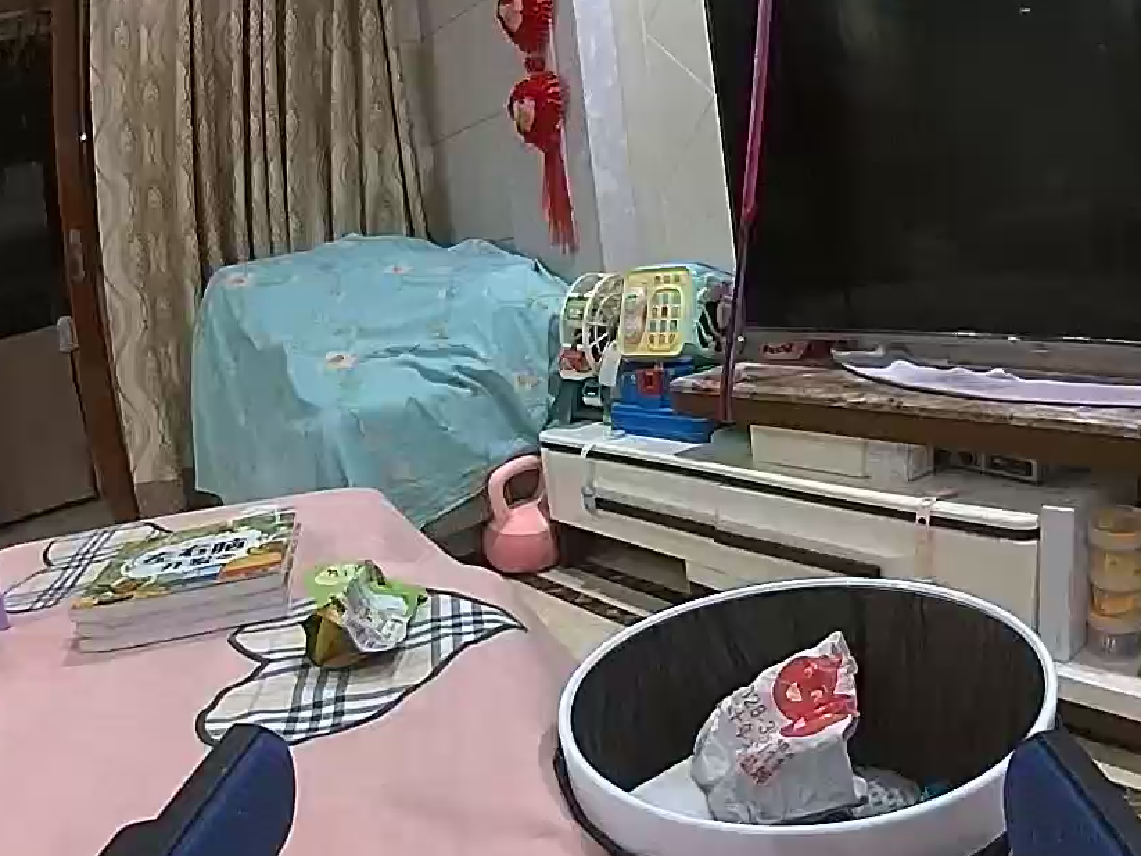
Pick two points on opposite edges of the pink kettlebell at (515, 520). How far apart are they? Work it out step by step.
Real size ≈ 25.3 cm
Opposite edges: (504, 464), (526, 574)
Size in pixels = √((526 − 504)² + (574 − 464)²) = 112 px
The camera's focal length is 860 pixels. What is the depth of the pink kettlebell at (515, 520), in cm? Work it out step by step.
Distance from the camera = focal length × real size ÷ size in pixels = 860 × 25.3 ÷ 112 = 194.3 cm
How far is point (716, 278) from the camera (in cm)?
165.6
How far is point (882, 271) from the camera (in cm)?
132.8
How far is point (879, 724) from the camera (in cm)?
41.9
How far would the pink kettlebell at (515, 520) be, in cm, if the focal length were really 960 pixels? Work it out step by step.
Distance from the camera = focal length × real size ÷ size in pixels = 960 × 25.3 ÷ 112 = 216.9 cm
